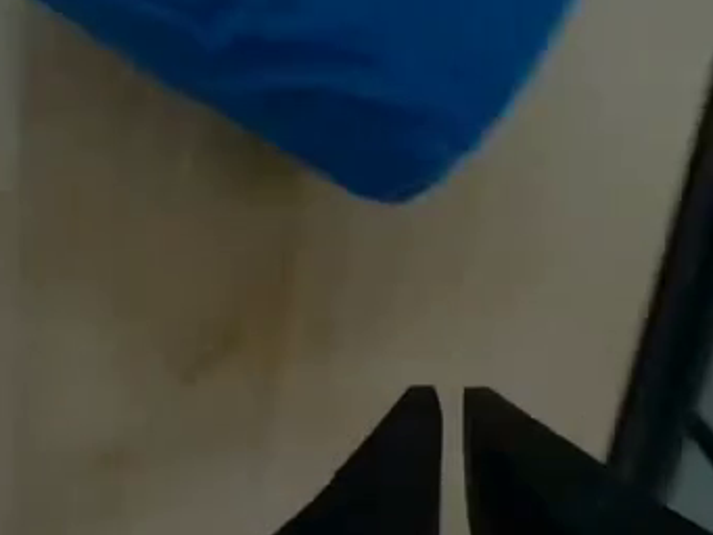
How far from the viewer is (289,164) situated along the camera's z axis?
0.370ft

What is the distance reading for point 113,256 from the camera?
108mm

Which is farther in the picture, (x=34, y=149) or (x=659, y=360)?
(x=659, y=360)

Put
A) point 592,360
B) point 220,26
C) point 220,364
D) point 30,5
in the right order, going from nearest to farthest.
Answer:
point 220,26, point 30,5, point 220,364, point 592,360

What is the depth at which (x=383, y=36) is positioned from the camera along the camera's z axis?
0.069m

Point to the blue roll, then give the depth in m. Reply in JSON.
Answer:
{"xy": [297, 32], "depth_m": 0.068}

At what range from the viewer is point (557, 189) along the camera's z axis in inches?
5.02

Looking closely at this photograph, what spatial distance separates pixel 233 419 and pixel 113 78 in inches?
2.36

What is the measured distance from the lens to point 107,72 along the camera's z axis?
101mm

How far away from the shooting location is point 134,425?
0.117 metres

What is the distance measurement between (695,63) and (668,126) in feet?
0.041

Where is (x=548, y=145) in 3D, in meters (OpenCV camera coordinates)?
(0.036, -0.022, 0.124)

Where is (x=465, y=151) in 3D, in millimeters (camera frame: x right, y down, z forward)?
(12, -13, 75)

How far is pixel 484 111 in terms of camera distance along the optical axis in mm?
73

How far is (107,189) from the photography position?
4.14 inches

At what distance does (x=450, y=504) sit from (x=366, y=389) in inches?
1.43

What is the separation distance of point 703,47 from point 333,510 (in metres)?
0.115

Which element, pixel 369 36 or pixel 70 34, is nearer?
pixel 369 36
